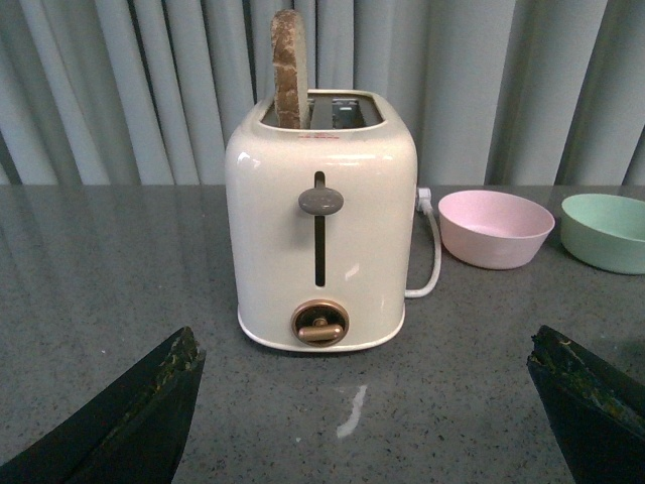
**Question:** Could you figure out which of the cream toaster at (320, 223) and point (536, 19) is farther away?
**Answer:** point (536, 19)

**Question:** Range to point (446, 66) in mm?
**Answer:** 538 mm

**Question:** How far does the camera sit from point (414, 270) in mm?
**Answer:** 407 mm

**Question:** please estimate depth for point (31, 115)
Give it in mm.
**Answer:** 570 mm

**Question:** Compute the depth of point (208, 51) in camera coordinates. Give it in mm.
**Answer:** 516 mm

